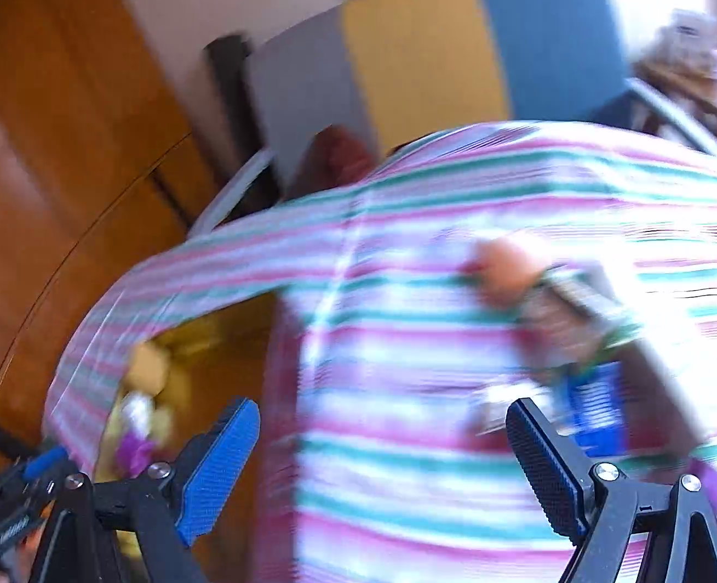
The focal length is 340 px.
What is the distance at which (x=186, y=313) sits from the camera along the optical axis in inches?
19.55

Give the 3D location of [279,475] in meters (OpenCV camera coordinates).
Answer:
(-0.062, 0.137, 0.223)

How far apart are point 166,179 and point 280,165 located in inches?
20.83

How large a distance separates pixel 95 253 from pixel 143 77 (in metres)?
0.78

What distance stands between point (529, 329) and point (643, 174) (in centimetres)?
29.4

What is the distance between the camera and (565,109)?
0.66 m

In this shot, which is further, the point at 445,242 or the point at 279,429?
the point at 445,242

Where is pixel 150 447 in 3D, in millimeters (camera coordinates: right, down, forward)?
(-250, 179, 311)

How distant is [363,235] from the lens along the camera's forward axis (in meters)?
0.43

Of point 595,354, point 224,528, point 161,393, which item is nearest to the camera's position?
point 595,354

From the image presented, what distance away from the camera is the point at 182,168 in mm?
1231

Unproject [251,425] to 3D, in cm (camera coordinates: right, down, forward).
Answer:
(-3.8, 4.6, 10.6)

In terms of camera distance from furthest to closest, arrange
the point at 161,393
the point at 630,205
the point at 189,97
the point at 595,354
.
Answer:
1. the point at 189,97
2. the point at 161,393
3. the point at 630,205
4. the point at 595,354

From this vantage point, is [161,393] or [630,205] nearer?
[630,205]

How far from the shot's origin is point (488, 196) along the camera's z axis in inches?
15.18

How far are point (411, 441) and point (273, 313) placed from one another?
20.3 centimetres

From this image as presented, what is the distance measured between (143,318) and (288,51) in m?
0.84

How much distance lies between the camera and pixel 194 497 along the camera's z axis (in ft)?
0.21

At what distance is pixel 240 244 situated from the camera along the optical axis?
1.836 ft

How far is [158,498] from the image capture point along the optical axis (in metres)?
0.06

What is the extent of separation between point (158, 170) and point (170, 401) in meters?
1.13

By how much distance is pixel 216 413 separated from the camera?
0.33 metres

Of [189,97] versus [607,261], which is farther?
[189,97]
